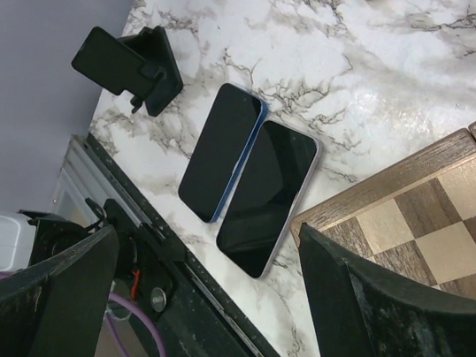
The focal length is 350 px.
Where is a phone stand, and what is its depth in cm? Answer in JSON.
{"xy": [149, 74], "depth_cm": 42.9}
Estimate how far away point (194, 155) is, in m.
0.407
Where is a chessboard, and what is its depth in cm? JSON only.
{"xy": [425, 218], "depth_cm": 22.5}
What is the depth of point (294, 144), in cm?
31.2
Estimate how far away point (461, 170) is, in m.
0.213
